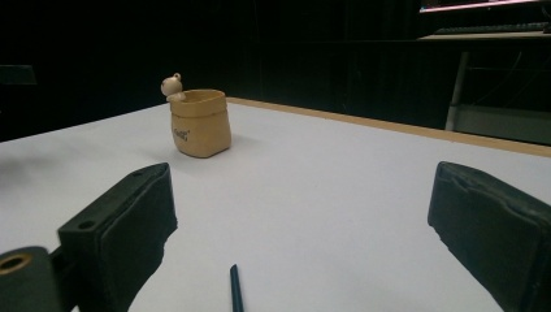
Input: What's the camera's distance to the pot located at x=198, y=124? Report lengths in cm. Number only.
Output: 35.9
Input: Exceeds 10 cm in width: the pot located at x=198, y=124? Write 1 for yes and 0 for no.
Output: 0
